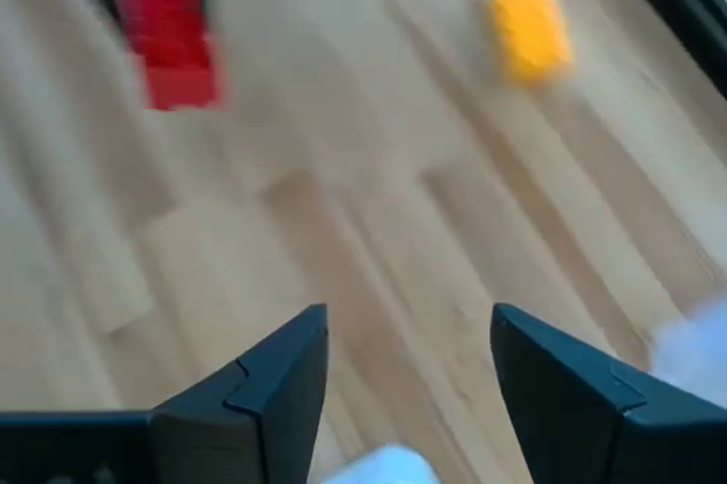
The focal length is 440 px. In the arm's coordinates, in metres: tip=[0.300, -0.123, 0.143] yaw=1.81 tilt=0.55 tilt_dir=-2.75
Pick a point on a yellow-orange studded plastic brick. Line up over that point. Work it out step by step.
Yellow-orange studded plastic brick: at (529, 22)
Where the gripper would land: (415, 327)
Gap right in the image ≈ 0.071 m
Gap up in the image ≈ 0.175 m
Image right, in the arm's axes = (cos(yaw), sin(yaw)) = (cos(1.81), sin(1.81)) = (-0.237, 0.972)
Image up, in the arm's axes = (-sin(yaw), cos(yaw)) = (-0.972, -0.237)
Move = gap right · image right + gap up · image up = 0.071 · (-0.237, 0.972) + 0.175 · (-0.972, -0.237) = (-0.187, 0.028) m
Goal = tip + move = (0.300, -0.123) + (-0.187, 0.028) = (0.113, -0.095) m
Distance to move = √((-0.187)² + 0.028²) = 0.189 m
Already lined up (within 0.02 m)? 0.189 ≥ 0.02, so no
